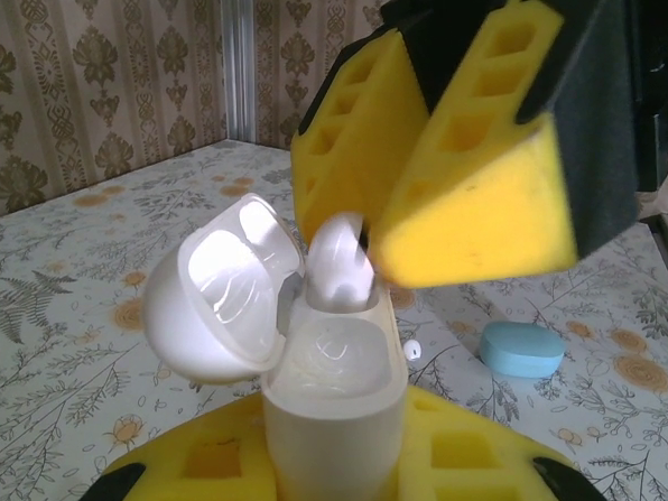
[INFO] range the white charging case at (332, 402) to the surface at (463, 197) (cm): 4
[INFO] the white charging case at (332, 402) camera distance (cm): 6
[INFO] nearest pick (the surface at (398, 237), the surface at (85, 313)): surface at (398, 237)
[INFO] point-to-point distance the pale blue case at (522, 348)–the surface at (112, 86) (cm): 61
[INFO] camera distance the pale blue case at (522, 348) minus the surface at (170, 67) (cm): -38
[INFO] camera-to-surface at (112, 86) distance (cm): 61
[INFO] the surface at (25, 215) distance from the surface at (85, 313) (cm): 23
